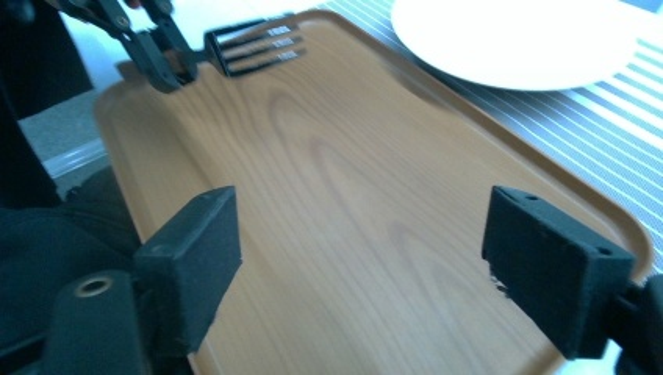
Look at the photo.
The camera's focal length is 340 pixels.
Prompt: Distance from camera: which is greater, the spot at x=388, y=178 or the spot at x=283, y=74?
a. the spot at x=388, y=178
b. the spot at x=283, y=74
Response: b

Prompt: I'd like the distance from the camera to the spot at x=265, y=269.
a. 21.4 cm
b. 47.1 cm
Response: a

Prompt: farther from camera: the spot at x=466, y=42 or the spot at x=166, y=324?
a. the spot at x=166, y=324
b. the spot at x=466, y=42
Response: b

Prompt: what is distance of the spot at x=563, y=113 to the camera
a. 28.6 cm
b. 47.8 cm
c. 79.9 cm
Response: a

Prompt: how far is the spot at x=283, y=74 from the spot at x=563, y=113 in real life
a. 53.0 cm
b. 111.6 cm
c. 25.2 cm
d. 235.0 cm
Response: c

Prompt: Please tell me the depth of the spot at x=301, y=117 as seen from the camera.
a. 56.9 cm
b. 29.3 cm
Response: b

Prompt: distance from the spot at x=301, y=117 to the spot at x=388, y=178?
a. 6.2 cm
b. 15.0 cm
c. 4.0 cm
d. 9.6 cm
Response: d

